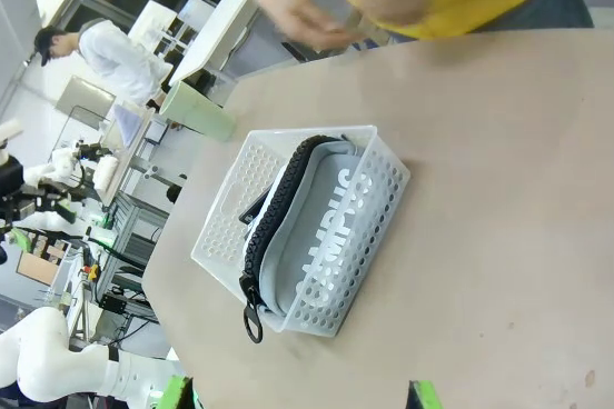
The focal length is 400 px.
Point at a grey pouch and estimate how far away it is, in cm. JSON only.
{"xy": [283, 238], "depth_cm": 39.3}
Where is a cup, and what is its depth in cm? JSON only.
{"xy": [184, 106], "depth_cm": 79.5}
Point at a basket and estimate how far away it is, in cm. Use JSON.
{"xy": [365, 200], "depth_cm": 37.4}
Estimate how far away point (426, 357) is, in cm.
31.4
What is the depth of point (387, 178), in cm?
38.0
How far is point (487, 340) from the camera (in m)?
0.275
